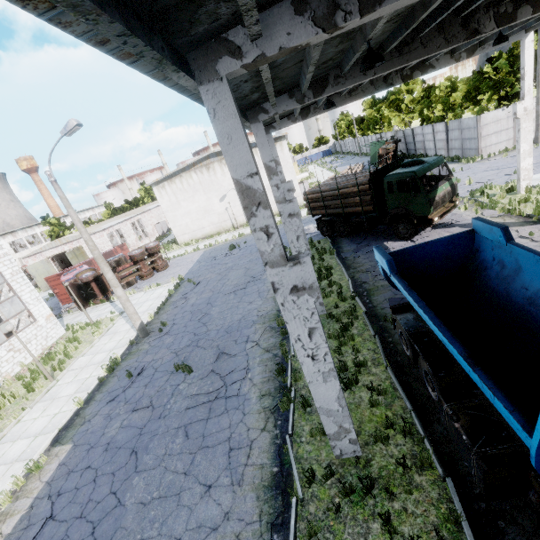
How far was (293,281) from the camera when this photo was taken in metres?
4.75

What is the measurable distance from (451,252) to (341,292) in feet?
17.1

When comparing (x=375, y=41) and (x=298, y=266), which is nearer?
(x=298, y=266)

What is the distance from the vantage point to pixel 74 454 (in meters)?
9.26

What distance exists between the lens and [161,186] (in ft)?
109

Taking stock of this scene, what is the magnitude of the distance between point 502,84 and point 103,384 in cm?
3727

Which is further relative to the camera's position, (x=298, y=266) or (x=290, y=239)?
(x=290, y=239)

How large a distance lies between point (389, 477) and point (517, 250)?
5.62 m

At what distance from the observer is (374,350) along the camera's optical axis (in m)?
9.03

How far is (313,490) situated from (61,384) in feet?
44.3

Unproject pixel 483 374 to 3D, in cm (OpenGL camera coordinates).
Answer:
(290, -142, -384)

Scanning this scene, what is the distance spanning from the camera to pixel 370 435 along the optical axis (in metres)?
6.63

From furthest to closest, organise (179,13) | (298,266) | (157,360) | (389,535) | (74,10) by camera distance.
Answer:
(157,360)
(389,535)
(298,266)
(179,13)
(74,10)

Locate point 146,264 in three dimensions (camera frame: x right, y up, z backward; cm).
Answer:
(-1175, 54, -2699)

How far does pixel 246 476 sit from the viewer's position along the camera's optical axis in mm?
6729

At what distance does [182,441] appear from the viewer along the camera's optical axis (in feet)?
27.1

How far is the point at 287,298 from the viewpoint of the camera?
192 inches

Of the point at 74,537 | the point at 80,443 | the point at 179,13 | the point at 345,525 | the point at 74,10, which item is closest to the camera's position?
the point at 74,10

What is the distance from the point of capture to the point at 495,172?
21351 mm

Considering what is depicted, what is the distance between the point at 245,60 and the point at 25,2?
7.36 ft

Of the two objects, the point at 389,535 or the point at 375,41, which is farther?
the point at 375,41

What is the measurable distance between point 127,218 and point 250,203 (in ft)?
150

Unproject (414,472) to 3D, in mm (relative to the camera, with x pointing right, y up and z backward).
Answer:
(2897, -4062, -5681)
